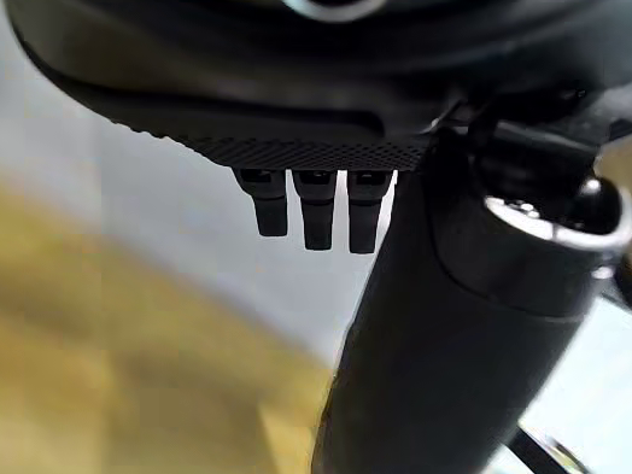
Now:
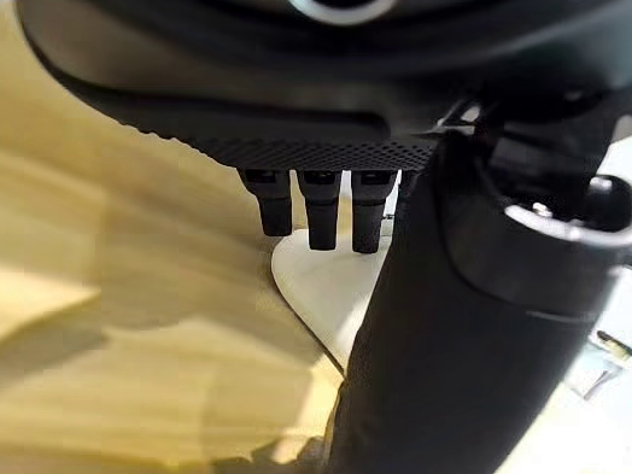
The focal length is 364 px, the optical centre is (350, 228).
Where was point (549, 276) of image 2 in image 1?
on the gripper
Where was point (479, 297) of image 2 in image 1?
on the gripper
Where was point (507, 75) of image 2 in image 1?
on the gripper
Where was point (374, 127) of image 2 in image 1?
on the gripper
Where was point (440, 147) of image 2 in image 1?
on the gripper
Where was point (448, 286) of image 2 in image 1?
on the gripper
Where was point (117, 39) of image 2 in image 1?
on the gripper
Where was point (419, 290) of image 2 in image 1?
on the gripper
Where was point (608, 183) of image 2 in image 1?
on the gripper
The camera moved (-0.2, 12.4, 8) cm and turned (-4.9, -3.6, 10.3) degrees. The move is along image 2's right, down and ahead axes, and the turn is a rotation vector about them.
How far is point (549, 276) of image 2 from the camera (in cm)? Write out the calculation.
In image 1: it moves with the camera, so can't triangulate
Depth by eye: about 5.5 cm
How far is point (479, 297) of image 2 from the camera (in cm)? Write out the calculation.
In image 1: it moves with the camera, so can't triangulate
Depth by eye: about 6.0 cm
